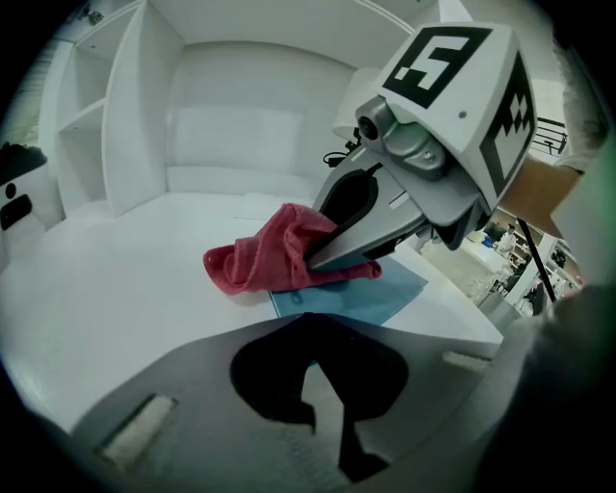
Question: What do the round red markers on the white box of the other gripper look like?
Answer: The markers on the white box aren't round and red; they are square black-and-white patterns.

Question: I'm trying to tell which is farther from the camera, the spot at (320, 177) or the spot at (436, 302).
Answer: the spot at (320, 177)

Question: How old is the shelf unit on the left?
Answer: I can't tell the shelf unit's age from the photo.

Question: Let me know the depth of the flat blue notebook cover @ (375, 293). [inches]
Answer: 5.9 in

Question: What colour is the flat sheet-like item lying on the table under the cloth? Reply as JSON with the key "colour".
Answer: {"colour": "blue"}

